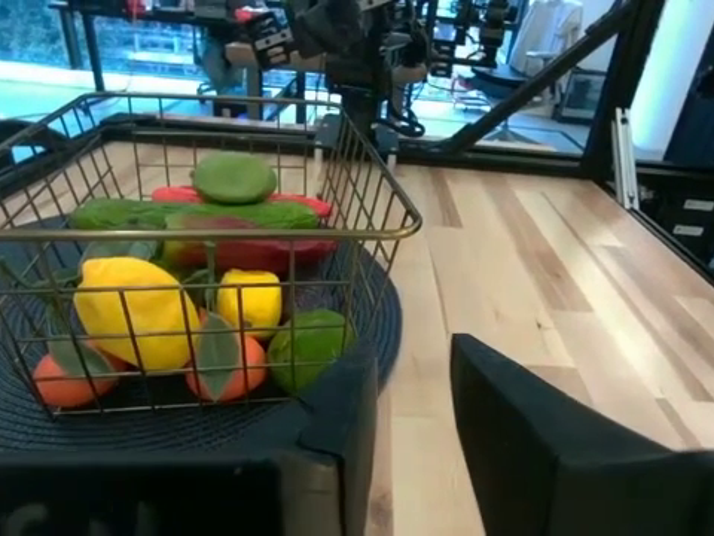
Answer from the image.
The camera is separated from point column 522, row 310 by 398 millimeters.
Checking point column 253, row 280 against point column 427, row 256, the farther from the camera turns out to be point column 427, row 256.
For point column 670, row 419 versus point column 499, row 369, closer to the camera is point column 499, row 369.
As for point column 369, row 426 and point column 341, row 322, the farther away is point column 341, row 322.
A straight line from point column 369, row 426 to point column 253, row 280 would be 239 millimeters long.
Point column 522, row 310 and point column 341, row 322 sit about 185 millimeters from each other.
